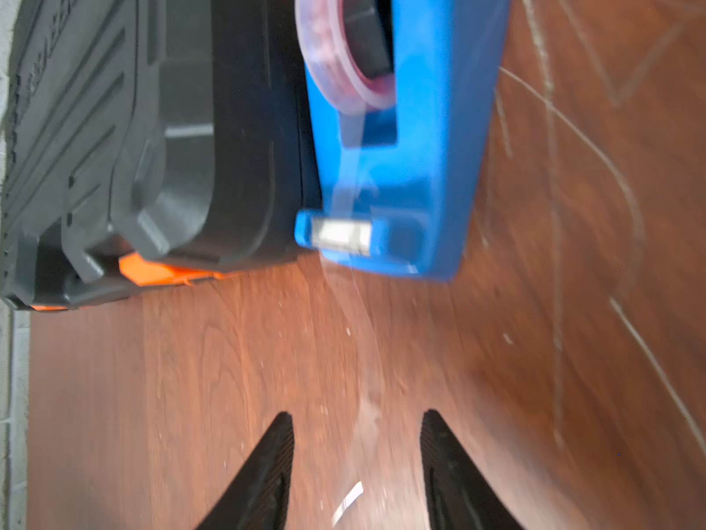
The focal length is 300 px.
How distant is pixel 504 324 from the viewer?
0.321ft

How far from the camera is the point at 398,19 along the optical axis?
7.7 centimetres

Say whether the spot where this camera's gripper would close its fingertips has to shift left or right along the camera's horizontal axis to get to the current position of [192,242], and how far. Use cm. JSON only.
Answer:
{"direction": "left", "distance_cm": 5.1}

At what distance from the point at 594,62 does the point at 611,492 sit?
114mm

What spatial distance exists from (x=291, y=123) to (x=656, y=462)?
14.0cm

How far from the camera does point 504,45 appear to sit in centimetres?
9.9

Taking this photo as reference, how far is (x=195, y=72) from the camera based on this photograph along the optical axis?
3.44 inches

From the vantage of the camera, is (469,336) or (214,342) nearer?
(469,336)

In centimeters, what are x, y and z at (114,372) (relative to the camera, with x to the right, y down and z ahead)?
(-24.1, 10.2, 30.6)

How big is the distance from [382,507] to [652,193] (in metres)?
0.138

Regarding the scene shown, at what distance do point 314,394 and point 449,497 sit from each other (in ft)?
0.286

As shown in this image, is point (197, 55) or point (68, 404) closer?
point (197, 55)

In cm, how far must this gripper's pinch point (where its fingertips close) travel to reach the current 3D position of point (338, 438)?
4.9

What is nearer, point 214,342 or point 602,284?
point 602,284

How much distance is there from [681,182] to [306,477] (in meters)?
0.176

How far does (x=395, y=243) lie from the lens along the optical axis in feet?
0.270

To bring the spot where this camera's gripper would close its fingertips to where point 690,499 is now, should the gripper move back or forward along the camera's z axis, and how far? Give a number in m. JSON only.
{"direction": "back", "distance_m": 0.023}

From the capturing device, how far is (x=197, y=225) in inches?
3.47

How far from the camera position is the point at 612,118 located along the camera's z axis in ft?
0.270

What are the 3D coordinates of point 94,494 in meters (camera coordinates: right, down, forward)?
(-0.283, 0.234, 0.333)

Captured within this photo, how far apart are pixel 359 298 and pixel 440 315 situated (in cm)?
3.7

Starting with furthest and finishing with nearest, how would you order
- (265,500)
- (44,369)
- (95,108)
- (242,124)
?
(44,369) > (95,108) > (242,124) > (265,500)

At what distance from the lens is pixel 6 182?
0.271m

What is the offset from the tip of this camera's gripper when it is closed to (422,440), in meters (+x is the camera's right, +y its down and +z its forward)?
(0.020, 0.004, 0.001)

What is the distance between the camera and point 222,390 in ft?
0.635

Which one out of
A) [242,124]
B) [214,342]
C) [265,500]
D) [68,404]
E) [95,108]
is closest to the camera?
[265,500]

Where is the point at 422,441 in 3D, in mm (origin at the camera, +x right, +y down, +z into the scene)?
(23, 54, 97)
